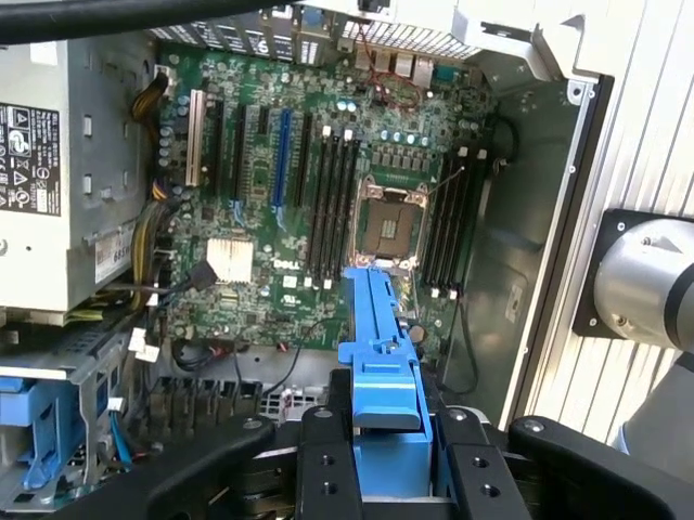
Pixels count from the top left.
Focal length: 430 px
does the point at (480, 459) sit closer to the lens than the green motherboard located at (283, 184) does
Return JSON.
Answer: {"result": true}
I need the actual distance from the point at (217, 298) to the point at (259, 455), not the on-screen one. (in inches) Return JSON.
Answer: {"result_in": 14.6}
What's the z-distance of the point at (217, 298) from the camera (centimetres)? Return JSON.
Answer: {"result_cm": 44.8}
